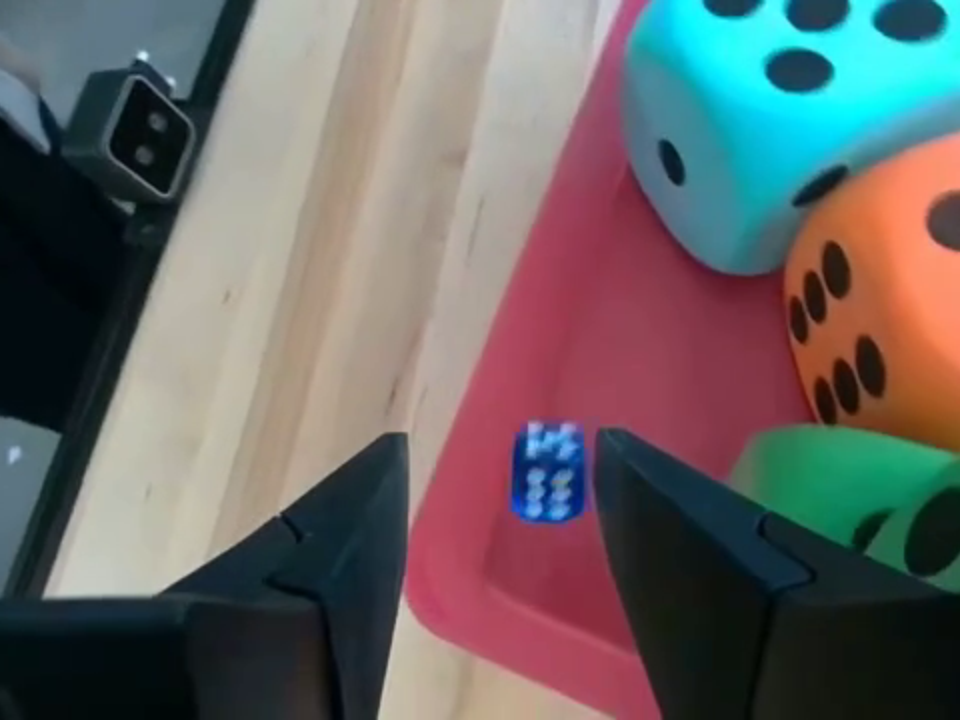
What's the planar correction from the current tool axis to the orange die located at (943, 267), in cm? Format: JSON Use signs: + is right and down.
Answer:
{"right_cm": 10.5, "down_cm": -2.2}
what's the forward distance to the orange die located at (943, 267) from the fingertips along the tool axis
(Unit: cm) Format: JSON
Answer:
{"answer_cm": 5.4}
